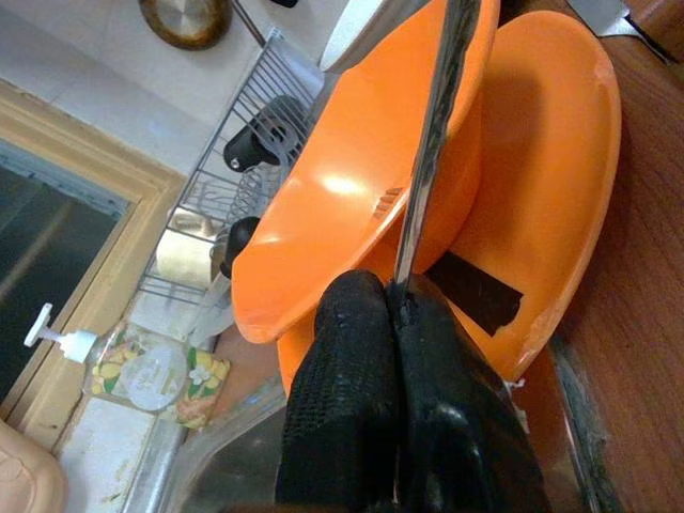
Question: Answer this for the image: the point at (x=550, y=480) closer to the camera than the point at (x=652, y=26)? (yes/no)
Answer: Yes

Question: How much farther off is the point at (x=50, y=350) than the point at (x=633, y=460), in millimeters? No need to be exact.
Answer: Roughly 419 millimetres

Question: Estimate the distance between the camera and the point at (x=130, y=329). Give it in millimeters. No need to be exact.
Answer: Roughly 425 millimetres

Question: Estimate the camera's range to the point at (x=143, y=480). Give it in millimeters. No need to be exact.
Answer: Roughly 467 millimetres

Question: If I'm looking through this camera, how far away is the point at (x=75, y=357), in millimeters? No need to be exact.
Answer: Roughly 413 millimetres

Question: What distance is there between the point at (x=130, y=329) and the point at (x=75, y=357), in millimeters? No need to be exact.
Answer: Roughly 55 millimetres

